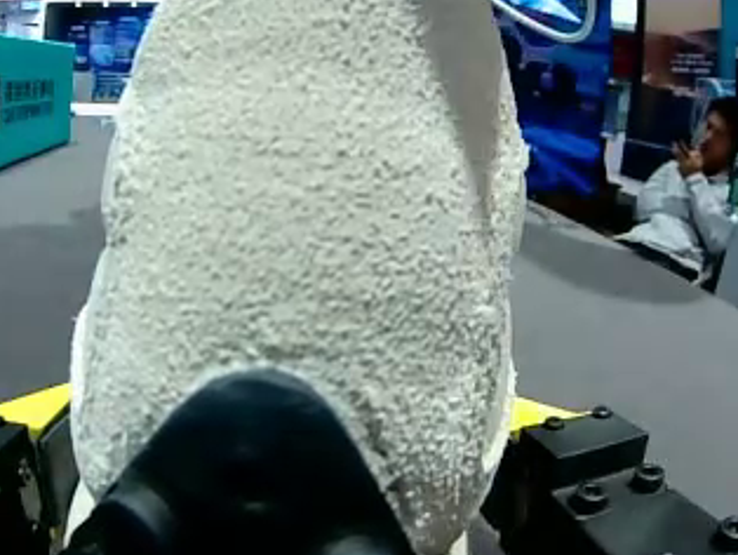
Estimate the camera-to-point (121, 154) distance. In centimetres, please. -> 6.1 cm
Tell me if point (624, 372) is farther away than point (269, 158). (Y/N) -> Y
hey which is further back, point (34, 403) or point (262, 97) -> Point (34, 403)
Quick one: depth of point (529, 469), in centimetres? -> 7.6 cm
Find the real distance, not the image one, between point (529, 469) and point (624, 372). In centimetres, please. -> 16.1 cm
